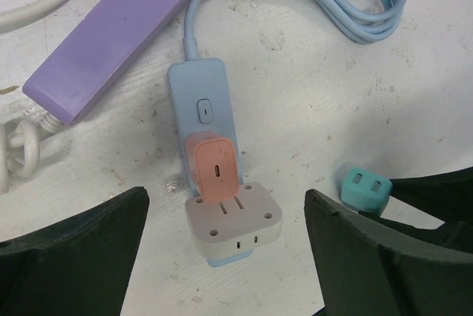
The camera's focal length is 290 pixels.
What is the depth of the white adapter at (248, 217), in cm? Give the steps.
Actual span ≈ 6.5 cm
Edges: (191, 232), (280, 209)
Span in the image = sqrt((280 - 191)^2 + (232 - 209)^2) = 92 px
Distance = focal length * actual span / span in the image = 290 * 6.5 / 92 = 20.5 cm
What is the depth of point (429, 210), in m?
0.26
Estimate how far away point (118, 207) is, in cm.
11.4
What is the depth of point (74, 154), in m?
0.22
